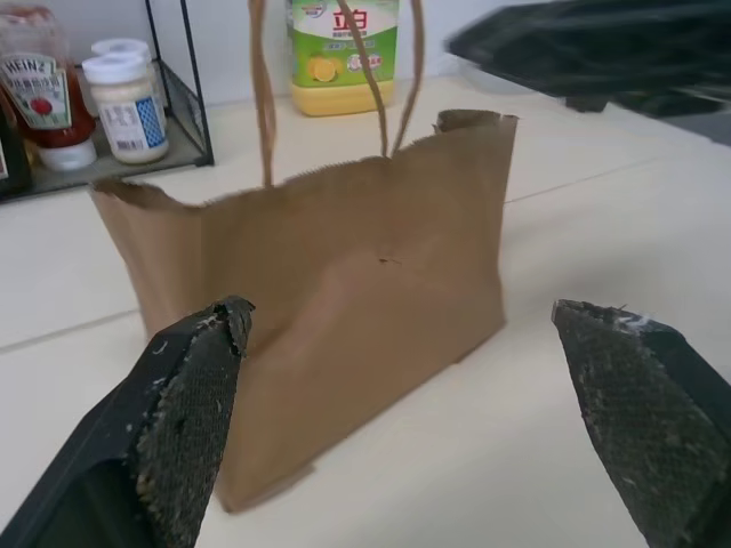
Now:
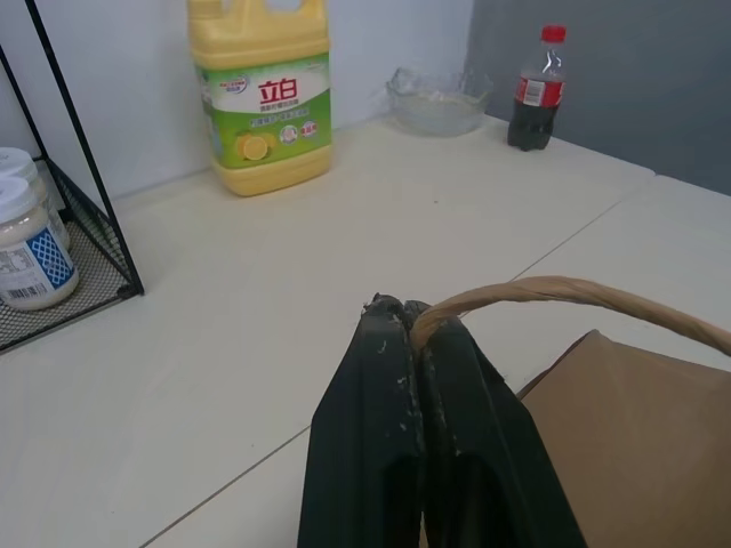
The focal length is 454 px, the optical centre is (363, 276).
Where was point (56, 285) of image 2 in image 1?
[150, 145]
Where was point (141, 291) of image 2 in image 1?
[211, 163]
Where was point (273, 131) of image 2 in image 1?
[341, 57]
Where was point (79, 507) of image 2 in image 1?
hidden
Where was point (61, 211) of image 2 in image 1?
[164, 107]
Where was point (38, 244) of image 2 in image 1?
[142, 107]
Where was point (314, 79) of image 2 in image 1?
[383, 14]
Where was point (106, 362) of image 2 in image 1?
hidden
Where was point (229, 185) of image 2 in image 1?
[299, 104]
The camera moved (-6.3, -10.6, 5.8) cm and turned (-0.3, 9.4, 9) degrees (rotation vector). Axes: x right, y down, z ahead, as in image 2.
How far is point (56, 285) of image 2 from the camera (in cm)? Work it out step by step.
In image 1: (150, 145)
Lens distortion: small
With the camera's turn undone = (150, 145) rotated by (0.3, -9.4, -9) degrees = (30, 174)
Shift in y = 174 - 285 = -111 px
Pixels from centre = 174 - 276 = -102 px
Depth = (focal length * move down - pixels from centre * move ahead) / shift = (454 * (-10.6) - (-102) * 5.8) / (-111) = (-4812.4 - (-591.6)) / (-111) = -4220.8 / (-111) = 38.0 cm
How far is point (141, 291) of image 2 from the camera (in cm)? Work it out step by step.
In image 1: (211, 163)
Lens distortion: small
With the camera's turn undone = (211, 163) rotated by (0.3, -9.4, -9) degrees = (105, 185)
Shift in y = 185 - 291 = -106 px
Pixels from centre = 185 - 276 = -91 px
Depth = (focal length * move down - pixels from centre * move ahead) / shift = (454 * (-10.6) - (-91) * 5.8) / (-106) = (-4812.4 - (-527.8)) / (-106) = -4284.6 / (-106) = 40.4 cm
